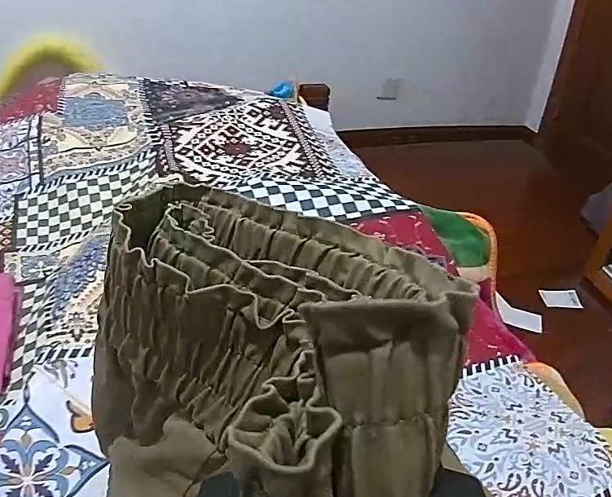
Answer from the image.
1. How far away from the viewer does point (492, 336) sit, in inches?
17.5 in.
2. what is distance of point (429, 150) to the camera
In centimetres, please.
Depth: 207.3 cm.
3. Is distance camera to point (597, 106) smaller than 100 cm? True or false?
False
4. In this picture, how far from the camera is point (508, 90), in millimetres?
It's 2161 mm away.
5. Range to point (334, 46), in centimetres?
173.6 cm.
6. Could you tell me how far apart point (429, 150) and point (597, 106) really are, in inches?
Roughly 30.6 in.
